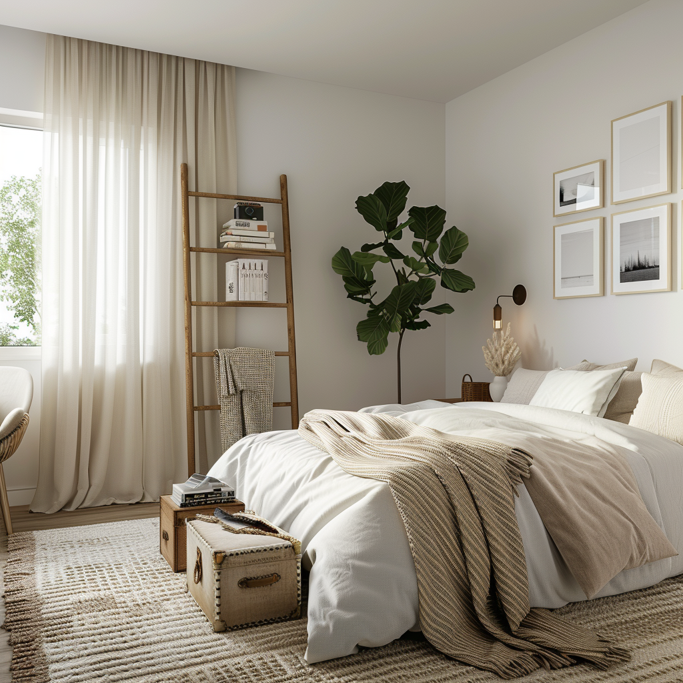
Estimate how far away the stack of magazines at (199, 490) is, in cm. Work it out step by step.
Edge pixels: (171, 497), (234, 491)
Physical size: about 25.8 cm
Size in the image = sqrt((234 - 171)^2 + (497 - 491)^2) = 63 px
Focal length: about 660 px
Distance = focal length * physical size / size in the image = 660 * 25.8 / 63 = 270.3 cm
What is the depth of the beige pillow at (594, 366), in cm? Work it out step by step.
Edge pixels: (565, 368), (635, 366)
Physical size: about 37.1 cm
Size in the image = sqrt((635 - 565)^2 + (368 - 366)^2) = 70 px
Distance = focal length * physical size / size in the image = 660 * 37.1 / 70 = 349.8 cm
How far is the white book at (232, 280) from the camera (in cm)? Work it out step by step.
Edge pixels: (231, 260), (231, 301)
Physical size: about 27.0 cm
Size in the image = 301 - 260 = 41 px
Distance = focal length * physical size / size in the image = 660 * 27.0 / 41 = 434.6 cm
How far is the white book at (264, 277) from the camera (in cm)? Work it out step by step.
Edge pixels: (262, 259), (262, 300)
Physical size: about 27.4 cm
Size in the image = 300 - 259 = 41 px
Distance = focal length * physical size / size in the image = 660 * 27.4 / 41 = 441.1 cm
